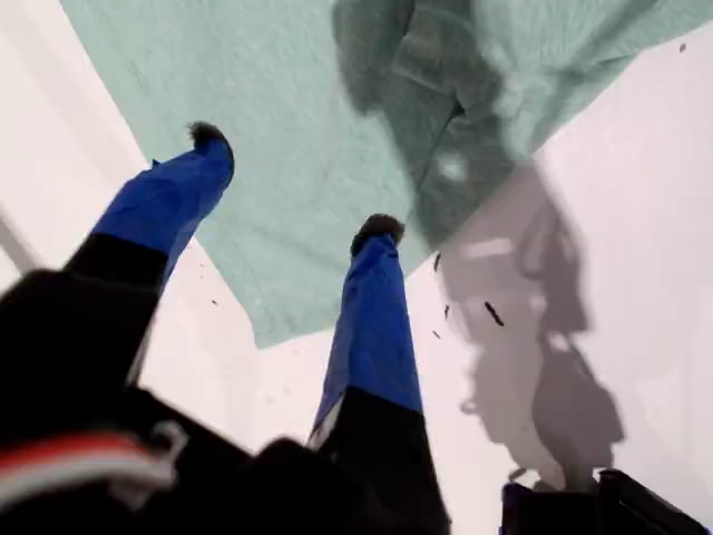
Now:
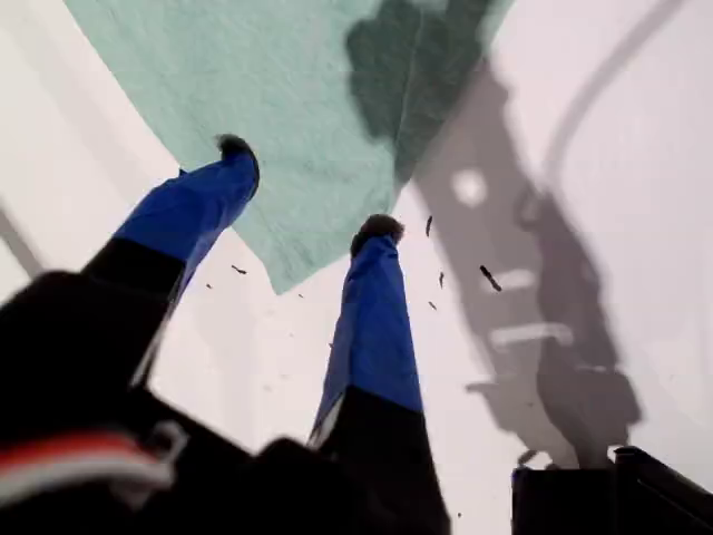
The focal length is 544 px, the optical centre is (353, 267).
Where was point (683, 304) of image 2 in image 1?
[673, 348]
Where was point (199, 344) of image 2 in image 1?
[201, 355]
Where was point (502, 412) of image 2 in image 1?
[497, 433]
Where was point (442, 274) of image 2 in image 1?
[448, 307]
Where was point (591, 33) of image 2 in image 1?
[604, 101]
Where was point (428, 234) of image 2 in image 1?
[436, 269]
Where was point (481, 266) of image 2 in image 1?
[486, 303]
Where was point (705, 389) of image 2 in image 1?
[688, 423]
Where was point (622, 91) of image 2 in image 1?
[630, 156]
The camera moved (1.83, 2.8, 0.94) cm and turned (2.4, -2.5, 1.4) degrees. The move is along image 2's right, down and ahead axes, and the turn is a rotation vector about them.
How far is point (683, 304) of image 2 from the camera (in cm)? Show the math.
In image 1: (673, 348)
Lens distortion: small
With the camera's turn undone = (673, 348) rotated by (-2.4, 2.5, -1.4) degrees = (710, 366)
Parallax in y = 366 - 304 = 62 px
Pixels from centre = 366 - 267 = 99 px
Depth = (focal length · move down - pixels from centre · move ahead) / parallax = (544 · 2.8 - 99 · 0.94) / 62 = (1523.2 - 93.06) / 62 = 1430.14 / 62 = 23.1 cm
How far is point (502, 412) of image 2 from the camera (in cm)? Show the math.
In image 1: (497, 433)
Lens distortion: small
With the camera's turn undone = (497, 433) rotated by (-2.4, 2.5, -1.4) degrees = (529, 457)
Parallax in y = 457 - 412 = 45 px
Pixels from centre = 457 - 267 = 190 px
Depth = (focal length · move down - pixels from centre · move ahead) / parallax = (544 · 2.8 - 190 · 0.94) / 45 = (1523.2 - 178.6) / 45 = 1344.6 / 45 = 29.9 cm
